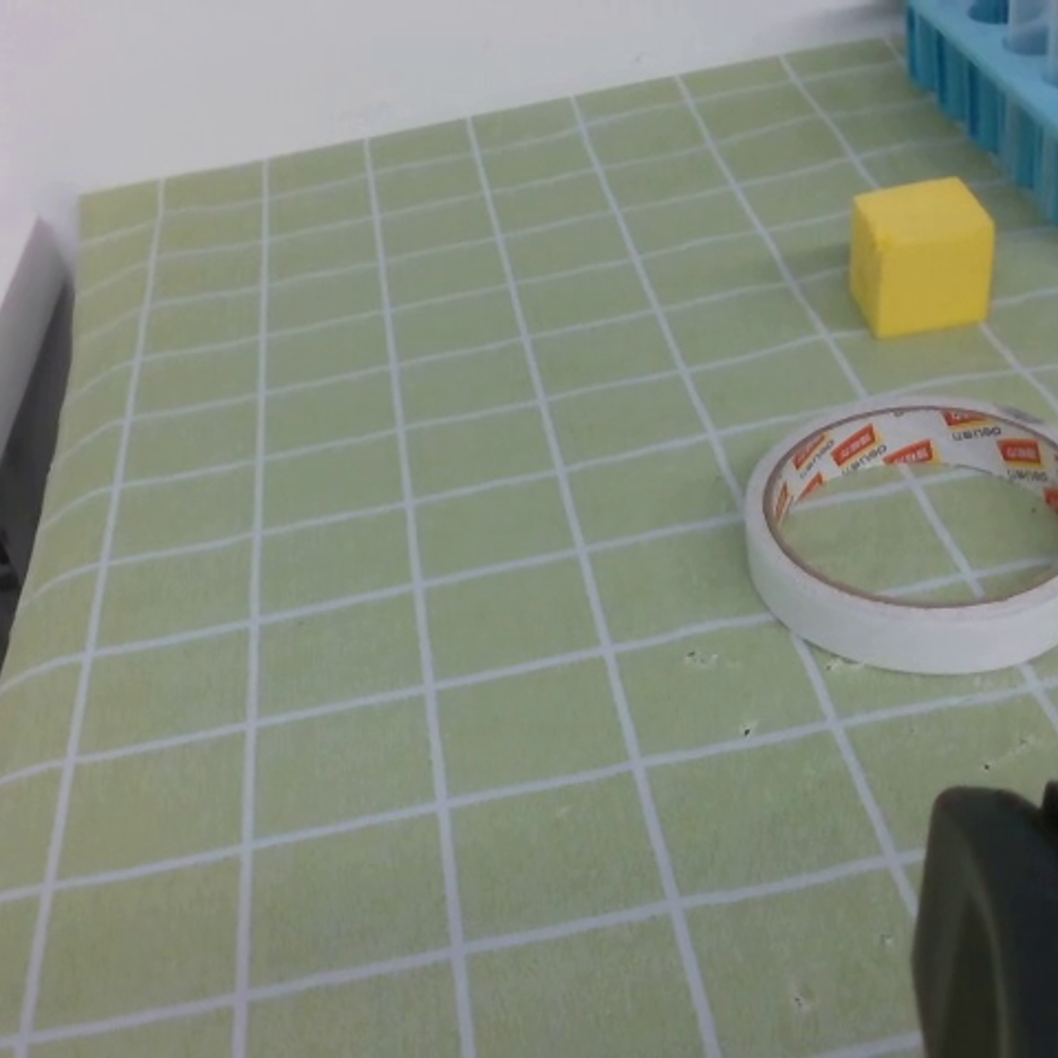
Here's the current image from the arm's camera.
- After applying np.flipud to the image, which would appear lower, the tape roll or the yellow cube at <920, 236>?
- the yellow cube
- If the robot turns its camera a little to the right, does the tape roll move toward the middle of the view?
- yes
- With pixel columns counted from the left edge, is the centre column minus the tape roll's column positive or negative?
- negative
